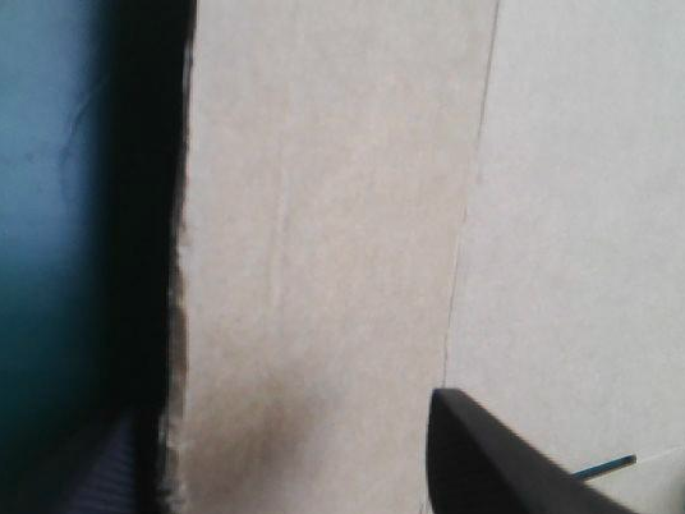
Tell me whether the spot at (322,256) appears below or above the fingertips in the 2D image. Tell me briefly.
The spot at (322,256) appears above the fingertips in the 2D image.
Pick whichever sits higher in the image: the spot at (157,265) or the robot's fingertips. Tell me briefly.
The spot at (157,265) is higher in the image.
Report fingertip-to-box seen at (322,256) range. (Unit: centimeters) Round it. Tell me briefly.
About 4 centimeters from the box seen at (322,256).
